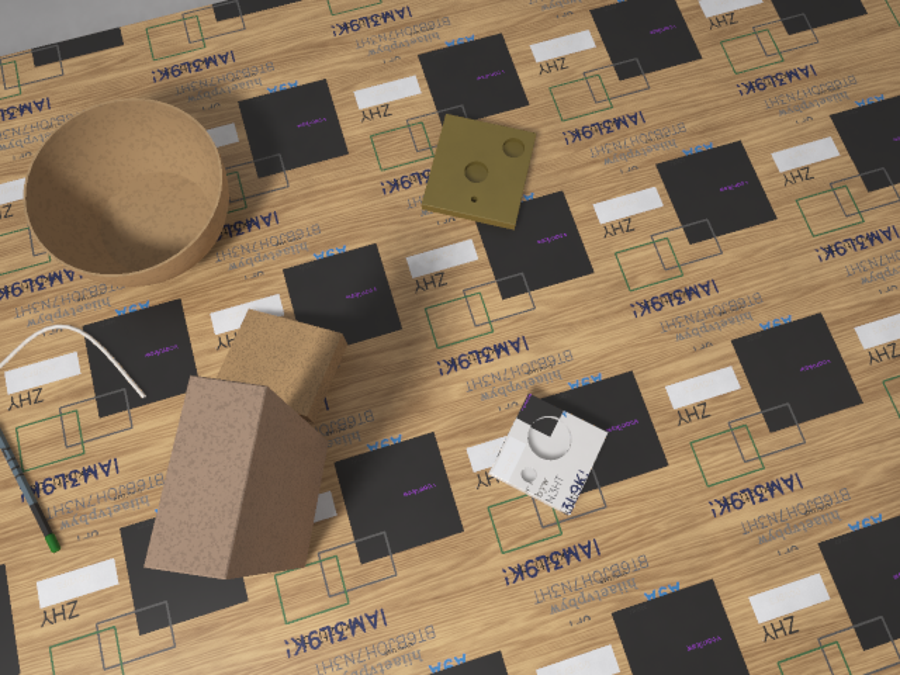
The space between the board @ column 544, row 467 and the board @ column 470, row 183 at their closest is 0.151 m.
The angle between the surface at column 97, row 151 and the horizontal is 67°.
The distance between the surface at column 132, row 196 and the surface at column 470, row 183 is 0.301 m.
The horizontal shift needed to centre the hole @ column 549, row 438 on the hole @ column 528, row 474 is 0.034 m.
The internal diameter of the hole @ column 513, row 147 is 0.020 m.
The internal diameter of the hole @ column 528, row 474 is 0.012 m.
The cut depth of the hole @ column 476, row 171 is 0.007 m.
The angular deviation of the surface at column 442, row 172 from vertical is 90°.
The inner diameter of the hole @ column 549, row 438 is 0.036 m.
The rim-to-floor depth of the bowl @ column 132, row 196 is 0.070 m.
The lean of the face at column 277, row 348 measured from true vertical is 70°.
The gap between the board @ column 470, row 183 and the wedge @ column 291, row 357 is 0.140 m.
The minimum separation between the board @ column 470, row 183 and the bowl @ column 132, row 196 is 0.163 m.
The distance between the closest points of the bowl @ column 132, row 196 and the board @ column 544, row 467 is 0.285 m.
